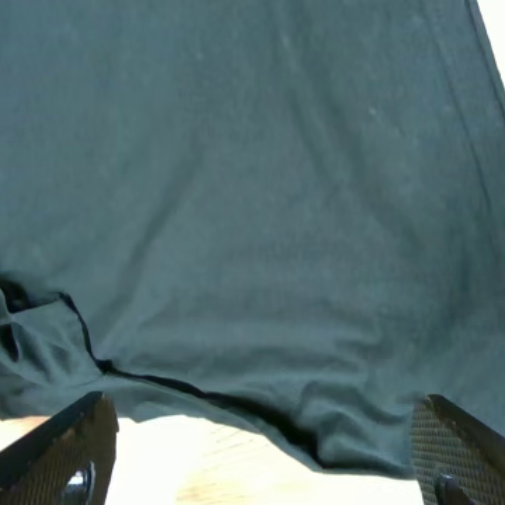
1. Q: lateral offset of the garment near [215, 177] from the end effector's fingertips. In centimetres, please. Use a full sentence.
With respect to the gripper tips, the lateral displacement of the garment near [215, 177] is 3.2 cm to the left.
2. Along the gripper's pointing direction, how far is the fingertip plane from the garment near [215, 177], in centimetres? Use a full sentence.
In the pointing direction, the distance still to close between the jaws and the garment near [215, 177] is 21.7 cm.
